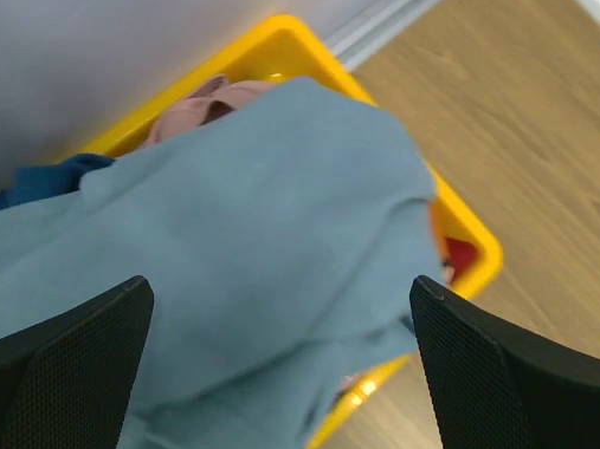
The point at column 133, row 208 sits 19.3 cm from the camera.
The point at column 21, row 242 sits 20.6 cm from the camera.
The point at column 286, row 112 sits 23.9 cm from the camera.
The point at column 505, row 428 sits 8.3 cm from the camera.
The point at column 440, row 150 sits 40.7 cm from the camera.
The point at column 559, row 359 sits 8.1 cm from the camera.
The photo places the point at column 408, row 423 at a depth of 35.8 cm.
